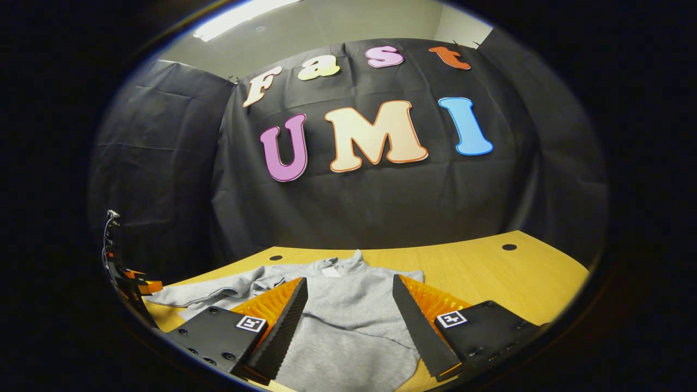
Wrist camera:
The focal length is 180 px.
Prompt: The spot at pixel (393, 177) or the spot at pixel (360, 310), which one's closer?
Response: the spot at pixel (360, 310)

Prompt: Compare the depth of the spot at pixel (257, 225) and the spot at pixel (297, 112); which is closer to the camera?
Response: the spot at pixel (297, 112)

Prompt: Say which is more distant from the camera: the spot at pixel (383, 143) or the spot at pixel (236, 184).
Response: the spot at pixel (236, 184)

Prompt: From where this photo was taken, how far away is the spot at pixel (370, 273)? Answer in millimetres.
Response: ~434 millimeters

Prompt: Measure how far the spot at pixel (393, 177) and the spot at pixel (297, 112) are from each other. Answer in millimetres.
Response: ~563 millimeters

